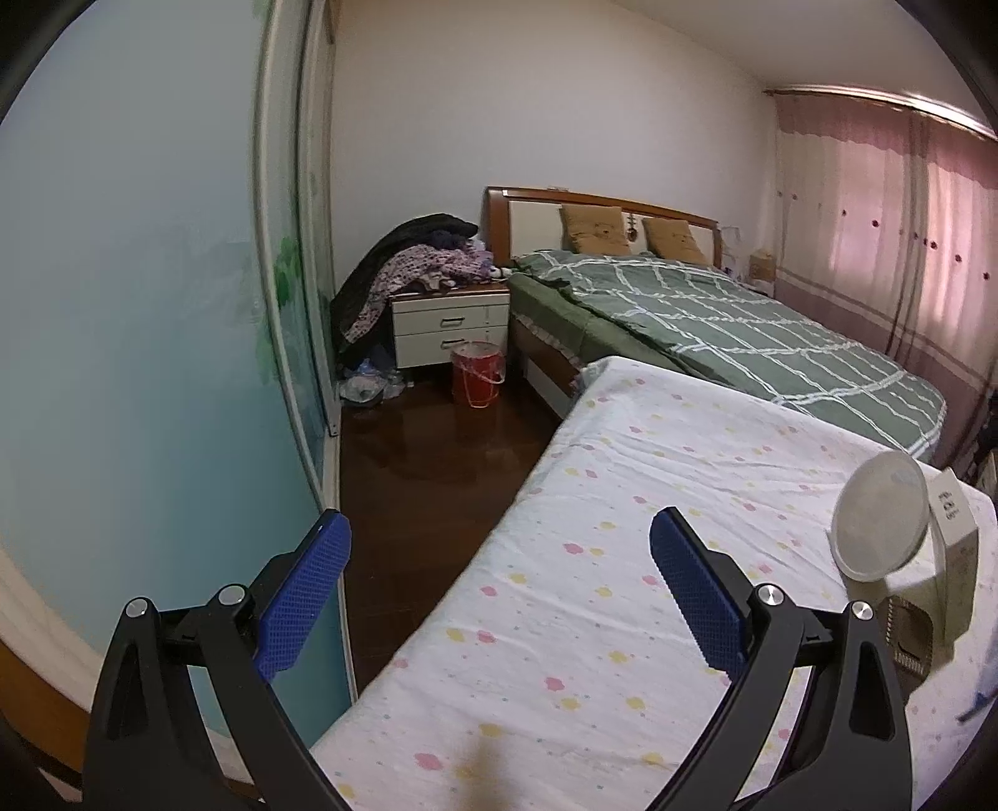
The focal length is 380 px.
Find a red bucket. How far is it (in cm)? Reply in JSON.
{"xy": [478, 375], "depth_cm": 175.6}
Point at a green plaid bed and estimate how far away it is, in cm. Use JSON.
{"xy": [718, 325], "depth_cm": 134.3}
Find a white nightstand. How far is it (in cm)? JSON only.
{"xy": [450, 325], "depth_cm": 185.3}
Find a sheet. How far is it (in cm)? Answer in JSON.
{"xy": [624, 562], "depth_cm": 20.6}
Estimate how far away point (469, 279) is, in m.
1.849
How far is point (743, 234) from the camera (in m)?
2.596
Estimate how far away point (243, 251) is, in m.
0.479
